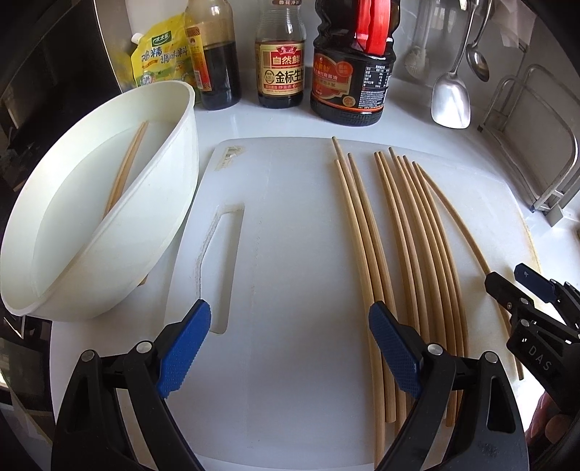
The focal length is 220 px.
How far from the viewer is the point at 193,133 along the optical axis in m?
0.146

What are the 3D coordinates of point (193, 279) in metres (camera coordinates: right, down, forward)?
(-0.066, 0.025, 0.141)

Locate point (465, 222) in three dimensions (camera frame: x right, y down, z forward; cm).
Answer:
(16.3, -1.9, 16.0)

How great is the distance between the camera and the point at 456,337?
0.109 m

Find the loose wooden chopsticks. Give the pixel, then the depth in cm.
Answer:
(398, 236), 14.7 cm

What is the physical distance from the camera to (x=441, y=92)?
0.713 ft

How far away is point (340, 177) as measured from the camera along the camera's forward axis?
6.93 inches

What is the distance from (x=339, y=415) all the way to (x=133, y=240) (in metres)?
0.158

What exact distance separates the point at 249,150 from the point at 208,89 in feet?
0.474

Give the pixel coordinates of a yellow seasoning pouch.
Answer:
[159,61]

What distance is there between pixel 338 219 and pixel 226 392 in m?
0.138

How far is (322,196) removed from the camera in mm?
170

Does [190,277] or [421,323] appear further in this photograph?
[190,277]

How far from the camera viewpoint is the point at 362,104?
0.215 meters

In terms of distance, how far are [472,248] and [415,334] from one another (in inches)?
5.19

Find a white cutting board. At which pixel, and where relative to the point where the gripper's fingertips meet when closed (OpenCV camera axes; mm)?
(290, 253), offset (0, -27, 17)

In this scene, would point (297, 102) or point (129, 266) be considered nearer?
point (129, 266)

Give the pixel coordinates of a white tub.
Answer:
(90,225)

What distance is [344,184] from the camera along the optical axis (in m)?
0.170

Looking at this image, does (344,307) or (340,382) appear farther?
(344,307)

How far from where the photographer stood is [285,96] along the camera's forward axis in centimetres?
24.8
